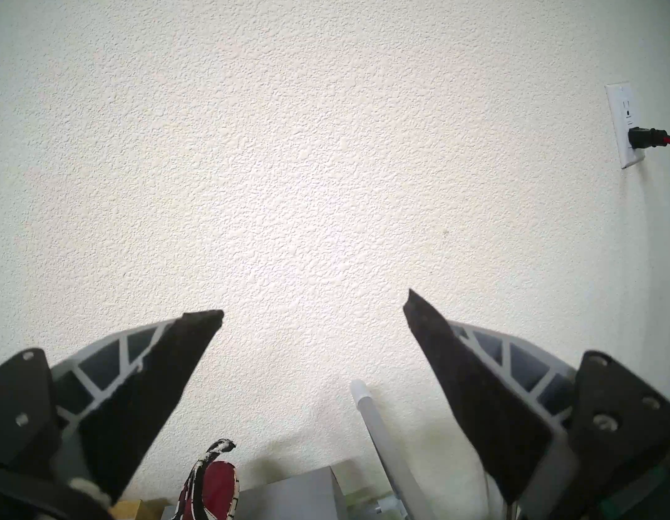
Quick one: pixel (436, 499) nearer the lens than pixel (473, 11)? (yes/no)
no

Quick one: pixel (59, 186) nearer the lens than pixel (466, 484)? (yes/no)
yes

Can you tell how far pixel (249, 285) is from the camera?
285 mm

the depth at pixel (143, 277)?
264 mm

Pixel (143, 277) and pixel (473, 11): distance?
434 mm

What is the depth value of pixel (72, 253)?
245 mm

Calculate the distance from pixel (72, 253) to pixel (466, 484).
567 mm

